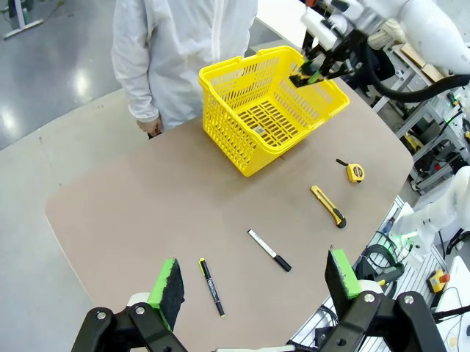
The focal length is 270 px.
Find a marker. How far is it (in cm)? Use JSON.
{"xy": [275, 256], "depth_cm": 59.9}
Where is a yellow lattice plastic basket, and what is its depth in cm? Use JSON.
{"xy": [257, 115], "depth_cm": 79.1}
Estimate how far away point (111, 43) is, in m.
2.08
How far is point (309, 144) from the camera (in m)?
0.81
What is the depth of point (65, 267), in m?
1.21
